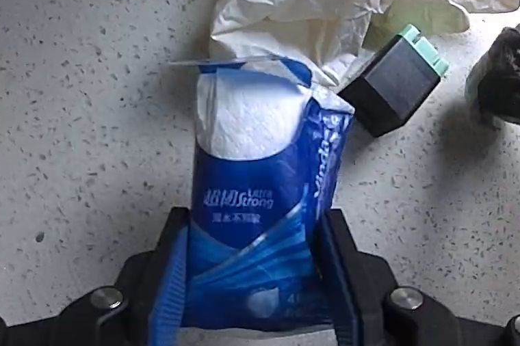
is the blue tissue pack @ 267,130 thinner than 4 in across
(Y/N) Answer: Y
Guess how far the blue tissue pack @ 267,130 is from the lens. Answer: 4.4 in
